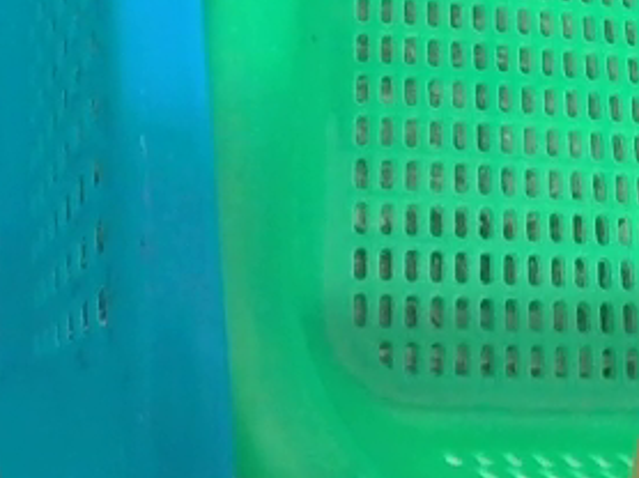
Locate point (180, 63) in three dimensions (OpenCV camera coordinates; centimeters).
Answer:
(-1.9, -2.4, 12.3)

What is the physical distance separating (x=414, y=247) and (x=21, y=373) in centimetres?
10.0

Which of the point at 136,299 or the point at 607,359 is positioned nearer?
the point at 136,299

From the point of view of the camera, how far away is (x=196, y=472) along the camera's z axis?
0.12 meters

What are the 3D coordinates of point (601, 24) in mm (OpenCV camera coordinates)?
(81, -62, 255)

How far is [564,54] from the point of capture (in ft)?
0.82

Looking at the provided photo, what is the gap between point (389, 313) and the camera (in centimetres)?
23.2

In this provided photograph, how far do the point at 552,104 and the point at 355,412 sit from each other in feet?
0.33

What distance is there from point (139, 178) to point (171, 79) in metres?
0.01

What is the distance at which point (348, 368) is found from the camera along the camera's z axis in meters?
0.23

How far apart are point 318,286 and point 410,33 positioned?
0.244 ft

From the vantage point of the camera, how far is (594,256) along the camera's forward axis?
0.24 metres

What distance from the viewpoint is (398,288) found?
231 mm

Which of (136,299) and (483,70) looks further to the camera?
(483,70)

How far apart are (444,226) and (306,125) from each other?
4.4 cm

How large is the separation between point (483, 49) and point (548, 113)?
0.03 m

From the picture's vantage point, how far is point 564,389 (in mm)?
237

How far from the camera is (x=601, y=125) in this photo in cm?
24.9

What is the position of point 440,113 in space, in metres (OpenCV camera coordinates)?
(0.032, -0.034, 0.241)

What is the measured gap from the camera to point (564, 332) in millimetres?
239
